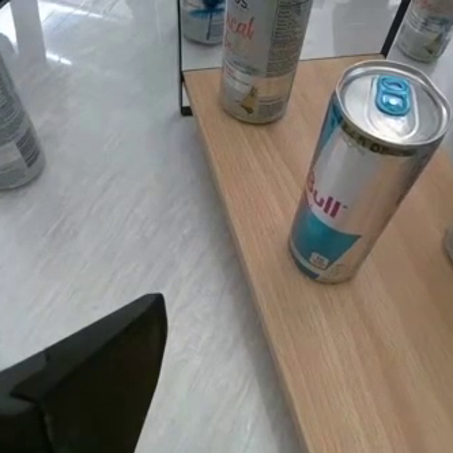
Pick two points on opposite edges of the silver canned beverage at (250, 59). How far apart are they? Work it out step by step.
Actual size ~ 5.1 cm
Edge pixels: (224, 57), (297, 63)
Size in the image = sqrt((297 - 224)**2 + (63 - 57)**2) = 73 px
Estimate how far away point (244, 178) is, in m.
0.327
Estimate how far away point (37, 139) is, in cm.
33.8
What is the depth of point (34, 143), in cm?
33.0
